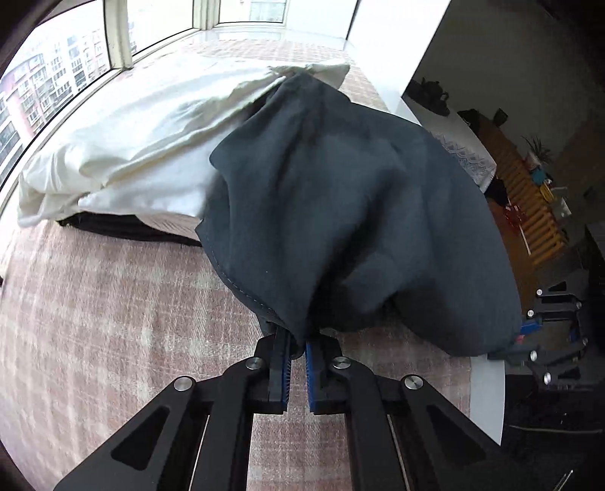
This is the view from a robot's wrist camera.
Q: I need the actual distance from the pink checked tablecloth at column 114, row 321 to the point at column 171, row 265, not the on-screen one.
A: ~2.8 inches
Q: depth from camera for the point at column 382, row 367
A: ~6.4 inches
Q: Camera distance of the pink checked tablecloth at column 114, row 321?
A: ~5.5 inches
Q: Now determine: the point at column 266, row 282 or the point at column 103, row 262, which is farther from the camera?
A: the point at column 103, row 262
